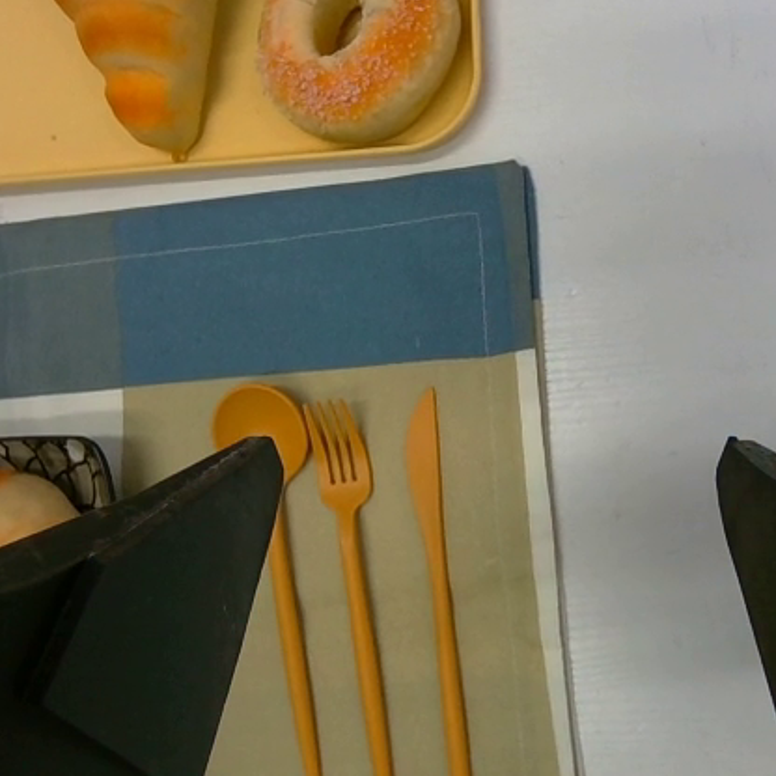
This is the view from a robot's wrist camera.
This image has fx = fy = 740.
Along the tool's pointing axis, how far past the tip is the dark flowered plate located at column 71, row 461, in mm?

80

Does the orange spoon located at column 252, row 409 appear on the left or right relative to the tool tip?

left

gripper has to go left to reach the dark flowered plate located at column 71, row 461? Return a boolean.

true

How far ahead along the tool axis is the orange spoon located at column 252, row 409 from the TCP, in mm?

102

